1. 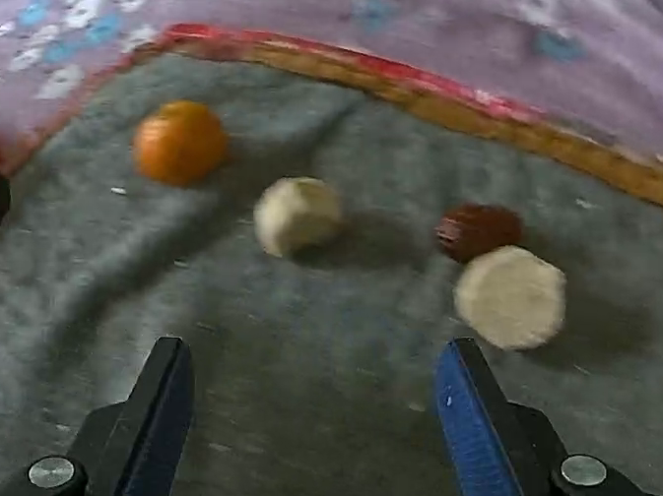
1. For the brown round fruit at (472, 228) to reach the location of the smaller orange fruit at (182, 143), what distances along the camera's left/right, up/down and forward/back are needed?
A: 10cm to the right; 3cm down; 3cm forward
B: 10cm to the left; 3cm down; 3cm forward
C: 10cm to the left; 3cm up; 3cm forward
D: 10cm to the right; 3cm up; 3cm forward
C
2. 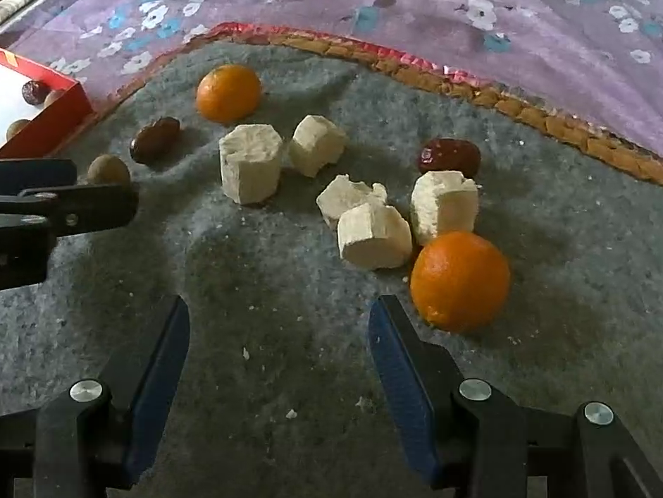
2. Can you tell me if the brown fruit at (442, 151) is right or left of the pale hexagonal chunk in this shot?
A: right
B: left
A
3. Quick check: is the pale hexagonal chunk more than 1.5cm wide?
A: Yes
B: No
A
